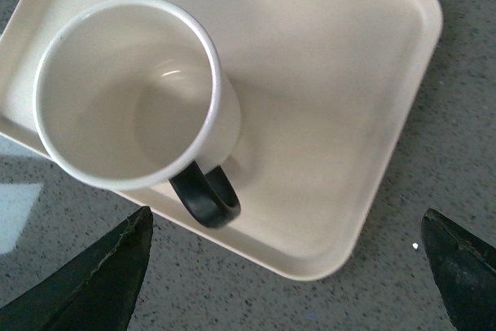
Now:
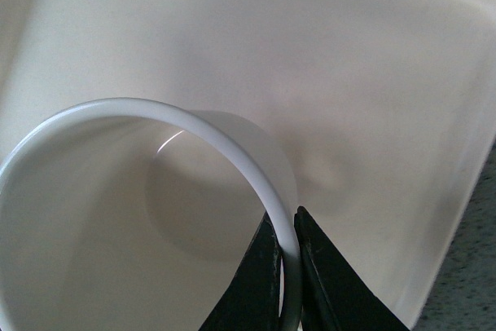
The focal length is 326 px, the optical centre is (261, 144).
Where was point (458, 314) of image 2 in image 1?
[392, 254]
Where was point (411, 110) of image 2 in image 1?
[351, 75]
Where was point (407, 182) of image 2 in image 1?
[347, 134]
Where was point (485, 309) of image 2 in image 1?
[415, 249]
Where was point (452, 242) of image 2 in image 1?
[386, 188]
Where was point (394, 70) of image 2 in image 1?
[337, 44]
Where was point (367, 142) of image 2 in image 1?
[314, 100]
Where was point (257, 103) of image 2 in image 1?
[225, 67]
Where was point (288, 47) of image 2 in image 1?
[253, 25]
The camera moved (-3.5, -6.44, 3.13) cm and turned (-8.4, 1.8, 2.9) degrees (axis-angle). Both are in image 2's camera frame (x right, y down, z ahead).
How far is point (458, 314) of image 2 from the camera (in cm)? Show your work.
In image 1: (392, 254)
Lens distortion: small
Corrected for the turn = (392, 254) rotated by (8.4, -1.8, -2.9) degrees = (380, 196)
Parallax in y = 196 − 314 = -118 px
Pixels from centre = 196 − 144 = 52 px
Depth = (focal length × move down − pixels from centre × move ahead) / parallax = (326 × (-6.44) − 52 × 3.13) / (-118) = (-2099.44 − 162.76) / (-118) = -2262.2 / (-118) = 19.2 cm
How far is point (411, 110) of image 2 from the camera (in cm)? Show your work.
In image 1: (351, 75)
Lens distortion: small
Corrected for the turn = (351, 75) rotated by (8.4, -1.8, -2.9) degrees = (339, 19)
Parallax in y = 19 − 110 = -91 px
Pixels from centre = 19 − 144 = -125 px
Depth = (focal length × move down − pixels from centre × move ahead) / parallax = (326 × (-6.44) − (-125) × 3.13) / (-91) = (-2099.44 − (-391.25)) / (-91) = -1708.19 / (-91) = 18.8 cm
